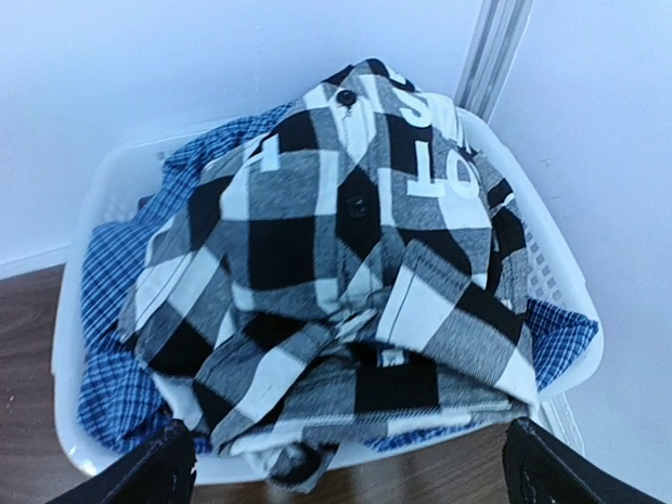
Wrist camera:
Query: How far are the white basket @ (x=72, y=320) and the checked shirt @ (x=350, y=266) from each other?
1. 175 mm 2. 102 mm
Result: 1
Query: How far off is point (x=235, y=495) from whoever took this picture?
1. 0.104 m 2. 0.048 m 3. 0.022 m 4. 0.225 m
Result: 4
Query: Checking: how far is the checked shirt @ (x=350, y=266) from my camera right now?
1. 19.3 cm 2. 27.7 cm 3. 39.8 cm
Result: 1
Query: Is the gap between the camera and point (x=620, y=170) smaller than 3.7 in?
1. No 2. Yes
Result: 1
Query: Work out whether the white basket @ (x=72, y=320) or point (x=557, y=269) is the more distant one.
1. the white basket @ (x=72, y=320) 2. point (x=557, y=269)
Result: 2
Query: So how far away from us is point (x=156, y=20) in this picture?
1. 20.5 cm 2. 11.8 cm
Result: 1
